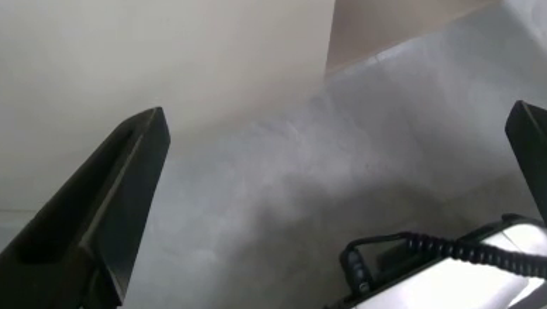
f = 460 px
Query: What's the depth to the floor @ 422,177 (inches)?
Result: approximately 27.1 inches
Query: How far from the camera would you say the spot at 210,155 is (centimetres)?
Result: approximately 71.0 centimetres
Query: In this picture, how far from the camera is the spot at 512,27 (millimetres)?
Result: approximately 714 millimetres
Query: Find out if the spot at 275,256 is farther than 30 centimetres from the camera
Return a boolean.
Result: true
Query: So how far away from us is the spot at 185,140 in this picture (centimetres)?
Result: approximately 53.4 centimetres
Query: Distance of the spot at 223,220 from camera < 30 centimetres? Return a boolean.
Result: false
